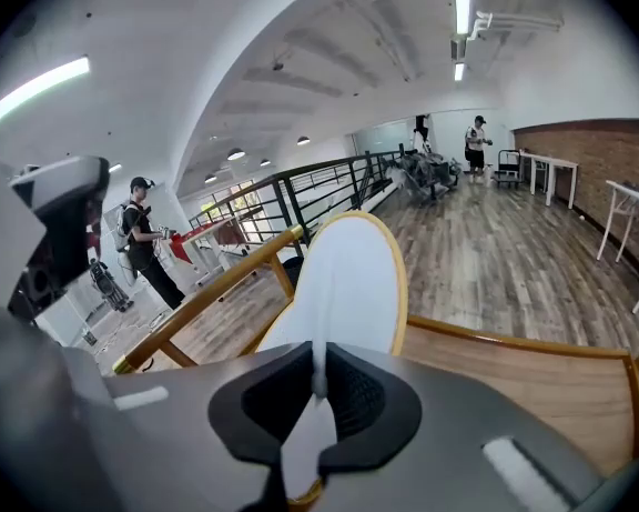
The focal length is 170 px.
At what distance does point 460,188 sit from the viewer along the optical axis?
2866mm

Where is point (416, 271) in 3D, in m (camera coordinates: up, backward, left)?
(-0.126, -1.263, -0.801)

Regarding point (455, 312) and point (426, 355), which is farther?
point (455, 312)

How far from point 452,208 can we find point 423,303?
6.792ft

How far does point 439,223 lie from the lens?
6.007 ft

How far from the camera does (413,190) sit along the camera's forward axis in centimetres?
242.1

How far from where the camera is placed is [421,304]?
0.976 m

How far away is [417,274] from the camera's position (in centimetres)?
122.7

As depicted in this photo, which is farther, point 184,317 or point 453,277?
point 453,277

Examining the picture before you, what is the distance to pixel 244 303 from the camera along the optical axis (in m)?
1.559

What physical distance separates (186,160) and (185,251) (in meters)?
2.823

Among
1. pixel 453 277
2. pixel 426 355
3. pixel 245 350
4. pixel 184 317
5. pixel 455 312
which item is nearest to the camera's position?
pixel 426 355

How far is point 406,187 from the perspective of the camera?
2.451 metres

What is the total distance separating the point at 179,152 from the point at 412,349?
423.4 cm

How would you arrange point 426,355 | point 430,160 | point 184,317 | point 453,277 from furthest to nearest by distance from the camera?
point 430,160
point 453,277
point 184,317
point 426,355

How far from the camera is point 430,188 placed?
2226 mm

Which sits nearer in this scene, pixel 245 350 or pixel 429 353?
pixel 429 353

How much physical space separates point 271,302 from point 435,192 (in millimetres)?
2834

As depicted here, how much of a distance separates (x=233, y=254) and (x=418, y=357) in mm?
3327

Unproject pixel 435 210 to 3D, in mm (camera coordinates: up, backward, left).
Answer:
(701, -2208, -1763)

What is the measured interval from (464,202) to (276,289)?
3.106 m

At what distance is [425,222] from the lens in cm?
196.9

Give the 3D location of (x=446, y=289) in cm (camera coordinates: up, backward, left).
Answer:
(-23.2, -99.9, -89.5)
